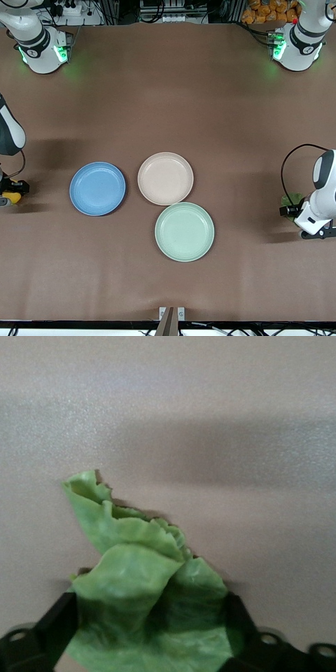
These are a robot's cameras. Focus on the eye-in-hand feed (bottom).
Tell me the distance from the viewpoint to pixel x=121, y=421.
Answer:
0.129 metres.
Depth-wise, pixel x=297, y=594 or the lettuce @ x=142, y=602: which comes first?
Answer:
The lettuce @ x=142, y=602.
Would you say pixel x=198, y=553 lies more than 0.076 metres from where the camera is? Write 1 for yes and 0 for no.
Answer:
1
